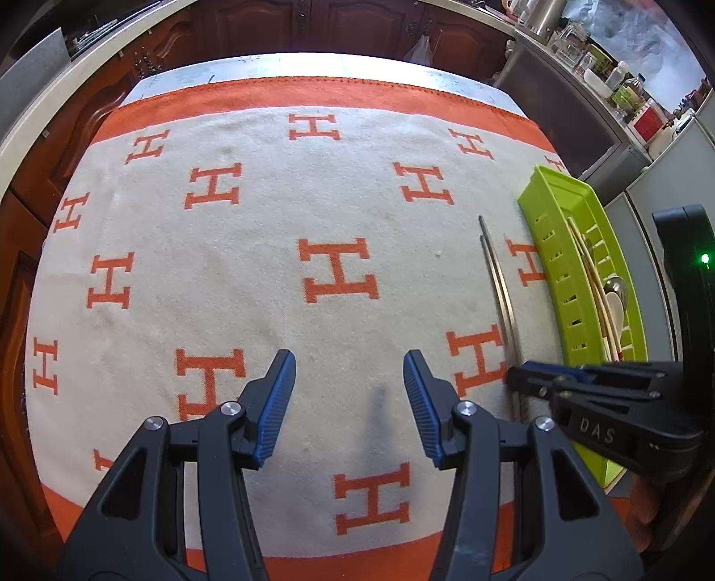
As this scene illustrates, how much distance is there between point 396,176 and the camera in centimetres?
21.8

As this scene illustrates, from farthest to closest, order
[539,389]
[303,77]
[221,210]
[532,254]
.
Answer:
[303,77], [532,254], [221,210], [539,389]

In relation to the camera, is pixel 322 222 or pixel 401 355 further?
pixel 322 222

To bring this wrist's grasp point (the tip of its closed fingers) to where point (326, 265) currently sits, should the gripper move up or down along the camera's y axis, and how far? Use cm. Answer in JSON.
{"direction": "up", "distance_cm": 4.5}

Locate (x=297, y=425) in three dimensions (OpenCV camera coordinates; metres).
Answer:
(-0.030, 0.082, 0.139)

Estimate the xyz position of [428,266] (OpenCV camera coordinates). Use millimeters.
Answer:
(56, -10, 190)

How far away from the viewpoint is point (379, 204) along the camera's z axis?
0.669 ft

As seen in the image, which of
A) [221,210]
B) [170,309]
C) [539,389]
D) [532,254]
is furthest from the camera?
[532,254]

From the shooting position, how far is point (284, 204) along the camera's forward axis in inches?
7.53

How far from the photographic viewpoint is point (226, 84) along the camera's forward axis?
0.811 feet

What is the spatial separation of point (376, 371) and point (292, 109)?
253 mm

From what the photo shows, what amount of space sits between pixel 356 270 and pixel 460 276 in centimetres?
7.8

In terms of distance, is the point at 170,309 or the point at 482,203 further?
the point at 482,203

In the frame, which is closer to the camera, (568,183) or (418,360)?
(418,360)

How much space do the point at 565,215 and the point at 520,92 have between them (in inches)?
31.13

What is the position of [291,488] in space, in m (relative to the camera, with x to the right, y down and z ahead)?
(-0.034, 0.120, 0.122)

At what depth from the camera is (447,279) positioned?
189 millimetres

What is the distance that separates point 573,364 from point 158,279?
32.8cm

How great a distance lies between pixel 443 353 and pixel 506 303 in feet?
0.231

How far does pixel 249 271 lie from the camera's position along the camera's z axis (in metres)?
0.168

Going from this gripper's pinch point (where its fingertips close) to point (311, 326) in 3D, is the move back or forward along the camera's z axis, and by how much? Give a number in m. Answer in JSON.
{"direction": "forward", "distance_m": 0.031}

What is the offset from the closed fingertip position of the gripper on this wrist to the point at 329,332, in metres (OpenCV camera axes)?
(-0.012, -0.004, 0.032)

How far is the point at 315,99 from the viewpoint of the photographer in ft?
0.816

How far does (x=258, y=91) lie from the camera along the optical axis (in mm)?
245

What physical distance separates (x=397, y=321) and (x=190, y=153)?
227 mm

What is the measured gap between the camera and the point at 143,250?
0.160m

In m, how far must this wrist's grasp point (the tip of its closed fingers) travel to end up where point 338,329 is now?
0.034
